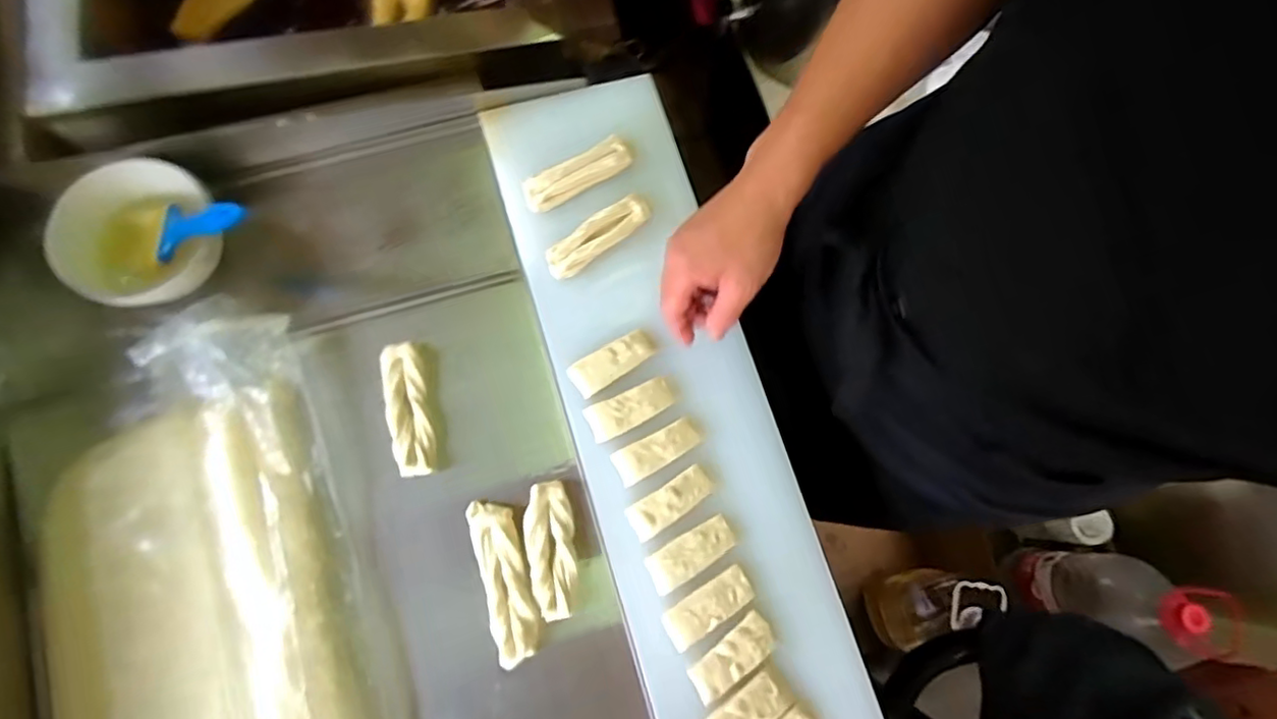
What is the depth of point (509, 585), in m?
0.523
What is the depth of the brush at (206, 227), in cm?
53.4
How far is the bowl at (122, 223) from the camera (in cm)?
55.1
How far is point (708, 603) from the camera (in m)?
0.520
